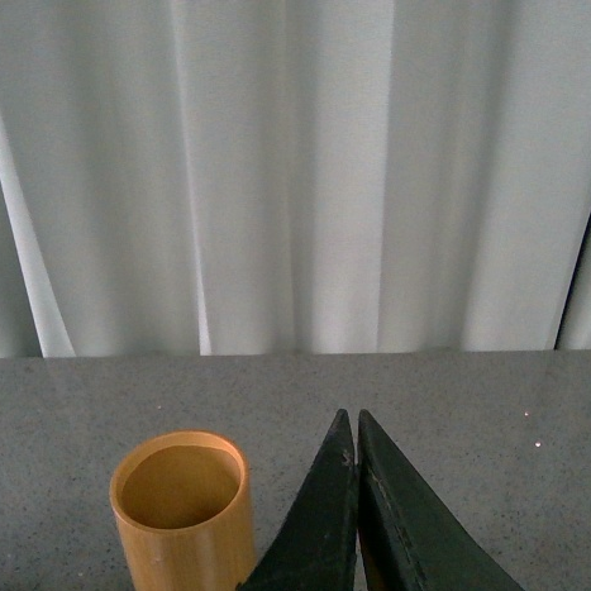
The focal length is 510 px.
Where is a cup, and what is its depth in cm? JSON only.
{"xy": [180, 487], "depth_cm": 34.0}
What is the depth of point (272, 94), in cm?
49.7
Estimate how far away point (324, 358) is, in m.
0.622
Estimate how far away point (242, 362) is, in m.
0.619
